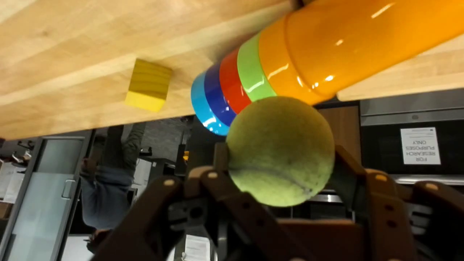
- Between the claim that the yellow wooden block at (x=149, y=85) is further left than the yellow-green tennis ball and the claim that the yellow-green tennis ball is further left than the yellow wooden block at (x=149, y=85), which is correct, the second claim or the first claim?
- The first claim
- Leaving out the nearer of the yellow wooden block at (x=149, y=85) and the yellow-green tennis ball to the camera, is the yellow wooden block at (x=149, y=85) the one left?
- Yes
- Suppose we store range-from-camera for the yellow-green tennis ball and the yellow wooden block at (x=149, y=85). Which gets the maximum of the two ranges, the yellow wooden block at (x=149, y=85) or the yellow-green tennis ball?
- The yellow wooden block
- In a photo editor, should I drag the yellow wooden block at (x=149, y=85) right or left to bring it horizontally closer to the yellow-green tennis ball?
- Right
